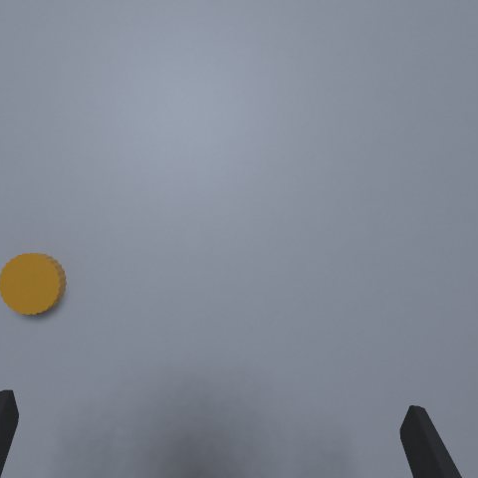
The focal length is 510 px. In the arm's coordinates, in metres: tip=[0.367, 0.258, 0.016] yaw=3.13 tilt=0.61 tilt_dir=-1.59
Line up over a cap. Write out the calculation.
Cap: at (32, 283)
Spot straight below the gripper: (200, 332)
Gap right in the image ≈ -0.075 m
Gap up in the image ≈ 0.021 m
Image right, in the arm's axes = (cos(yaw), sin(yaw)) = (cos(3.13), sin(3.13)) = (-1.000, 0.012)
Image up, in the arm's axes = (-sin(yaw), cos(yaw)) = (-0.012, -1.000)
Move = gap right * image right + gap up * image up = -0.075 * (-1.000, 0.012) + 0.021 * (-0.012, -1.000) = (0.075, -0.022) m
New position = tip + move = (0.367, 0.258) + (0.075, -0.022) = (0.442, 0.236) m
Length of the move = sqrt(0.075^2 + (-0.022)^2) = 0.078 m
Lined up before the move (within 0.02 m)? 0.078 >= 0.02, so no
